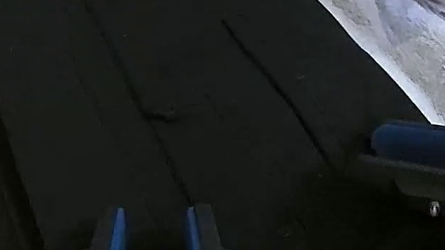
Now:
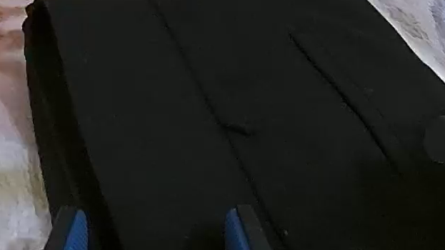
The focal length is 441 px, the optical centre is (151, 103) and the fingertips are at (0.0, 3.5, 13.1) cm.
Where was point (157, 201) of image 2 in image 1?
[76, 187]
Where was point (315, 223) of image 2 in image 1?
[238, 208]
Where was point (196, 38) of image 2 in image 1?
[124, 27]
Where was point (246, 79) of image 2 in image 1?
[173, 67]
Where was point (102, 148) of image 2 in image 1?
[24, 137]
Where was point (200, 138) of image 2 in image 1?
[122, 125]
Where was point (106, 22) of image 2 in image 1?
[33, 13]
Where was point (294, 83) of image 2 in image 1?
[222, 70]
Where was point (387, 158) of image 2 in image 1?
[318, 148]
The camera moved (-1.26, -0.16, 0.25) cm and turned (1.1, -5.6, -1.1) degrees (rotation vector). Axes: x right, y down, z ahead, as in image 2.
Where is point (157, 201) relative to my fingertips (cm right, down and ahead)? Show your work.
In image 1: (76, 187)
Lens distortion: small
Without the rotation = (76, 187) rotated by (-1.1, 5.6, 1.1) degrees = (118, 194)
Disparity in x = 118 - 157 = -39 px
Pixels from centre = 118 - 151 = -33 px
Depth = (focal length · move right - pixels from centre · move ahead) / disparity = (441 · (-1.26) - (-33) · 0.25) / (-39) = (-555.66 - (-8.25)) / (-39) = -547.41 / (-39) = 14.0 cm
Right of the camera = (x - centre x) · depth / focal length = (157 - 151) · 14.0 / 441 = 0.2 cm
Down from the camera = (y - centre y) · depth / focal length = (201 - 103) · 14.0 / 441 = 3.1 cm
Offset = (right, down, depth) - fingertips = (0.2, 3.1, 14.0) - (0.0, 3.5, 13.1) = (0.2, -0.4, 0.9) cm
Between the fingers? maybe
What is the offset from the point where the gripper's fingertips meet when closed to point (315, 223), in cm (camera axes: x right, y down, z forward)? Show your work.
In image 1: (238, 208)
Lens distortion: too large to triangulate
Depth by eye ≈ 13.3 cm
Right of the camera ≈ 5.4 cm
Down from the camera ≈ 3.9 cm
Offset = (right, down, depth) - fingertips = (5.4, 3.9, 13.3) - (0.0, 3.5, 13.1) = (5.4, 0.4, 0.2) cm
Between the fingers? no
